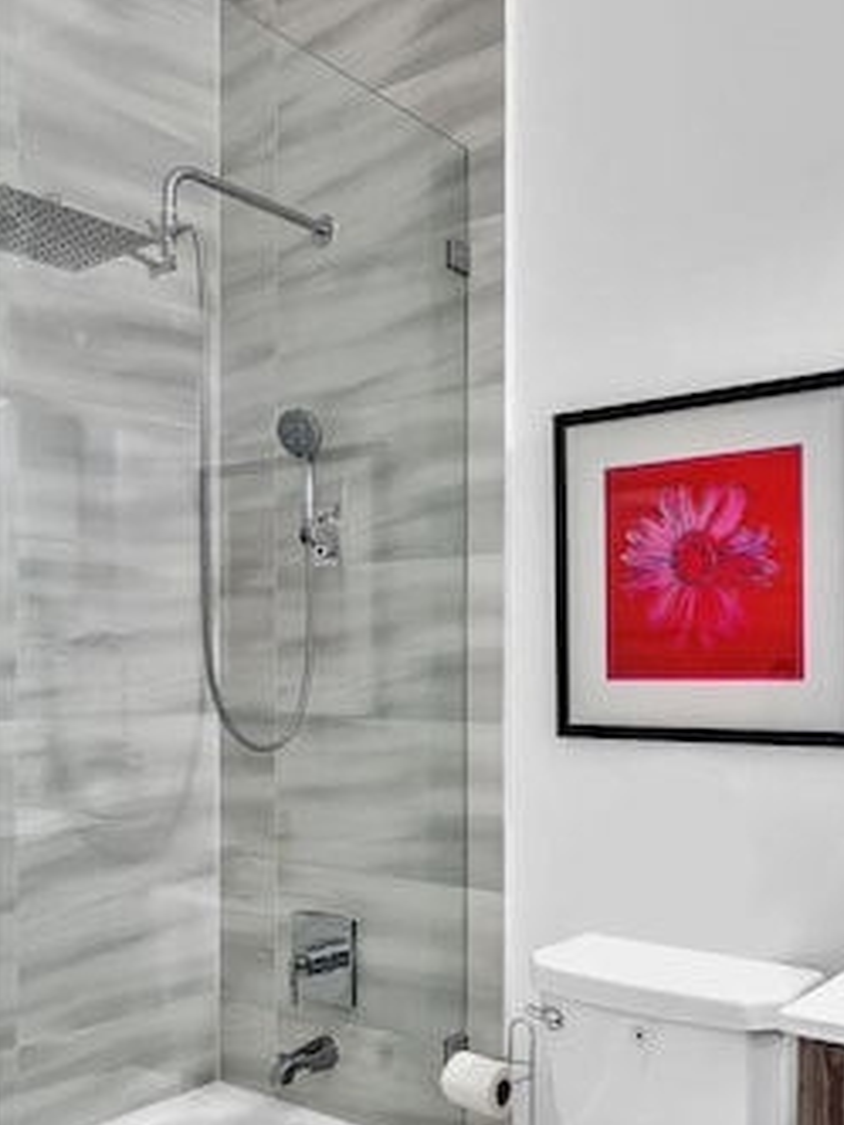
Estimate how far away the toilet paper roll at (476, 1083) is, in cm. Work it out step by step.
Edge pixels: (439, 1073), (513, 1093)
Real span ≈ 12.8 cm
Apparent span = sqrt((513 - 439)^2 + (1093 - 1073)^2) = 77 px
Focal length ≈ 1120 px
Distance = focal length * real span / apparent span = 1120 * 12.8 / 77 = 186.2 cm
